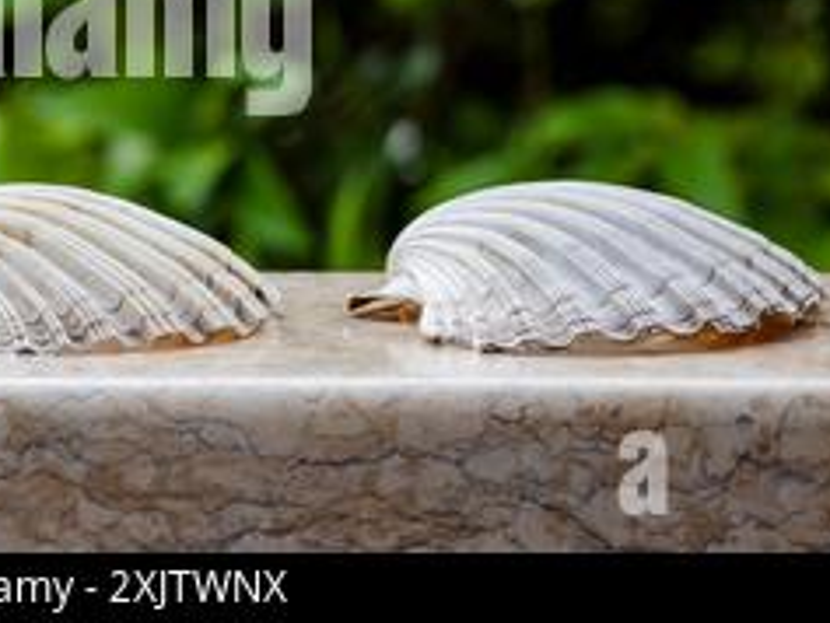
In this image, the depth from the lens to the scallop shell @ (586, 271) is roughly 879 mm.
